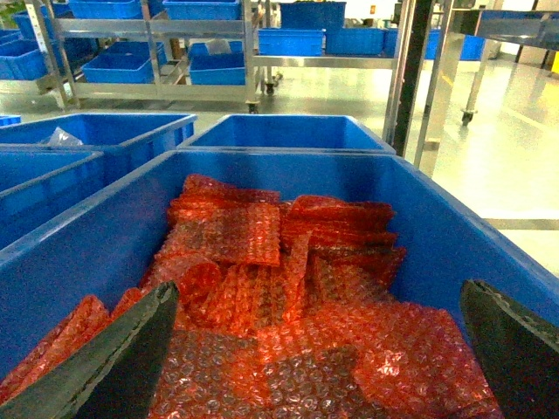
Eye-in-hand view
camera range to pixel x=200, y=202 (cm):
48.0
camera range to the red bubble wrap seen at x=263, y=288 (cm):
34.4
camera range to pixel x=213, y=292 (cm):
31.9
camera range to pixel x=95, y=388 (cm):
6.4
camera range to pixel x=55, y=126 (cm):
89.1
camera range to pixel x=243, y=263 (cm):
37.4
